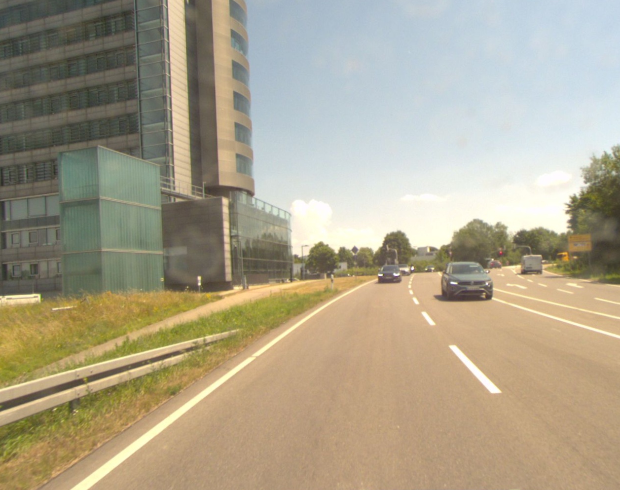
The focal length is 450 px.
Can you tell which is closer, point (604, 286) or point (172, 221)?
point (604, 286)

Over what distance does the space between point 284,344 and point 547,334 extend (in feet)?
19.2

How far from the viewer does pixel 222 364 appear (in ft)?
26.1

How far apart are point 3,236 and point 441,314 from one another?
55.6m

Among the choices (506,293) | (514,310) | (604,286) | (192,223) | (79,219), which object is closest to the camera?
(514,310)

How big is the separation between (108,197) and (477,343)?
2866 cm

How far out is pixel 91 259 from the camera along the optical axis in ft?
103

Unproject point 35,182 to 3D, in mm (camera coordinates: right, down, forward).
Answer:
(-29019, -6550, 53083)

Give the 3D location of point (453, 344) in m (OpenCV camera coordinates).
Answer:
(3.01, 2.06, 8.85)

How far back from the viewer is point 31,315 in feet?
88.8

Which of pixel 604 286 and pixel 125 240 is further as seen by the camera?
pixel 125 240

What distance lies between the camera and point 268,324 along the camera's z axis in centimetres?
1225

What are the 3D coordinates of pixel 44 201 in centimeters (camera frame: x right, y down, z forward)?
(-2812, -448, 5289)

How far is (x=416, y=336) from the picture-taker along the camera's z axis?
10163 mm

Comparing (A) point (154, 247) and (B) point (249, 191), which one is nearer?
(A) point (154, 247)

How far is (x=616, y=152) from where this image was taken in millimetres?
36672

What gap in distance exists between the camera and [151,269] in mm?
35003

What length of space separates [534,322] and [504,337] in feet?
9.05

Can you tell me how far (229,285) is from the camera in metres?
43.7

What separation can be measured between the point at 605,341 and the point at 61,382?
32.6 feet

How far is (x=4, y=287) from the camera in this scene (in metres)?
54.2

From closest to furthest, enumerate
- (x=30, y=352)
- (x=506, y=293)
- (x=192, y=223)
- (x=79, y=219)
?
1. (x=30, y=352)
2. (x=506, y=293)
3. (x=79, y=219)
4. (x=192, y=223)

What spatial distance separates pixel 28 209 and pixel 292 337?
52.6 metres
